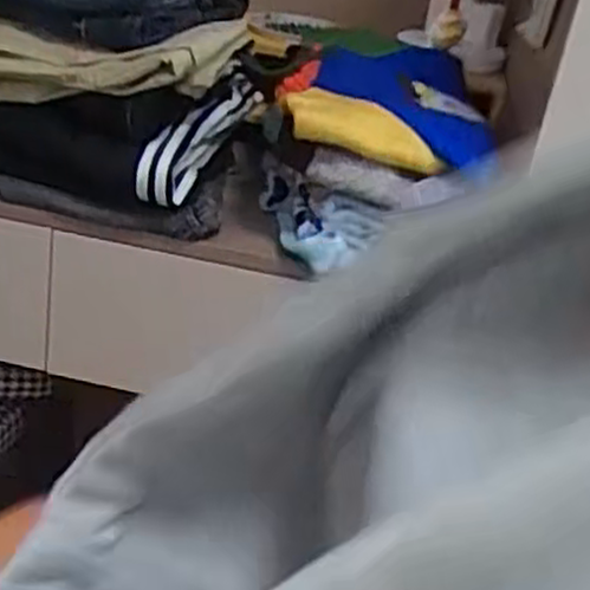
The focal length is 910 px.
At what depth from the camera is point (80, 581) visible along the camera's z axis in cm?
24.8

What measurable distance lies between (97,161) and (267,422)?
694mm

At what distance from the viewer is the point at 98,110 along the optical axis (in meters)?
0.867

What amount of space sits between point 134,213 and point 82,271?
3.75 inches

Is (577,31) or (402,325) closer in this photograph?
(402,325)

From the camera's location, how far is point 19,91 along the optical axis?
2.877ft

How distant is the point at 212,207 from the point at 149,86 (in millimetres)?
142

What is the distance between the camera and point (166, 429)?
244 mm

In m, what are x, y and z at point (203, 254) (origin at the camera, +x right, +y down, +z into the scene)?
(-0.095, -0.042, 0.938)

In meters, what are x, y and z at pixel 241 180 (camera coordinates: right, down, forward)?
(-0.068, -0.145, 1.145)

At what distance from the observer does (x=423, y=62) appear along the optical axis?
1038 mm

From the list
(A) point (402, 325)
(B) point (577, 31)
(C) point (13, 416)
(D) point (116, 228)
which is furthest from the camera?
(C) point (13, 416)

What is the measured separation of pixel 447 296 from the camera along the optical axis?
22.6 centimetres

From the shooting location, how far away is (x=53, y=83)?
0.864m

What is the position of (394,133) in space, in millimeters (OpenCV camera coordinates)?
(90, -147, 830)

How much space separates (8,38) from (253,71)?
0.265 m

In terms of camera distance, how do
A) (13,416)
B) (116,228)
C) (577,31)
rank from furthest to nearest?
(13,416) > (116,228) > (577,31)

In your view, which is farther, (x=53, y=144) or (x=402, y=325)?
(x=53, y=144)

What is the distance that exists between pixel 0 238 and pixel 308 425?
30.07 inches

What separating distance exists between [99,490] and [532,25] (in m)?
0.777

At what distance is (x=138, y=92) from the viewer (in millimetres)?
840

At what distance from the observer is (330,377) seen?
24.5 cm

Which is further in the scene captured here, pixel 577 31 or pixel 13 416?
pixel 13 416
